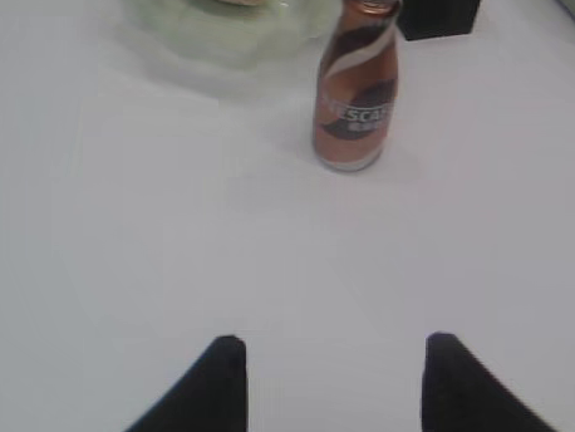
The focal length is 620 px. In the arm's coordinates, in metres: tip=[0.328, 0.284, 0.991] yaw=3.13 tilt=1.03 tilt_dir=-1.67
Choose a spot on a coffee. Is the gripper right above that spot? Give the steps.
Coffee: pixel (359, 62)
Spot straight below the gripper: below the image
Error right in the image ≈ 0.039 m
Error up in the image ≈ 0.279 m
Image right, in the arm's axes = (cos(yaw), sin(yaw)) = (cos(3.13), sin(3.13)) = (-1.000, 0.012)
Image up, in the arm's axes = (-sin(yaw), cos(yaw)) = (-0.012, -1.000)
Move = error right · image right + error up · image up = 0.039 · (-1.000, 0.012) + 0.279 · (-0.012, -1.000) = (-0.042, -0.279) m
Goal = tip + move = (0.328, 0.284) + (-0.042, -0.279) = (0.286, 0.005) m
Length of the move = √((-0.042)² + (-0.279)²) = 0.282 m
Lined up (within 0.02 m)? 0.282 ≥ 0.02, so no
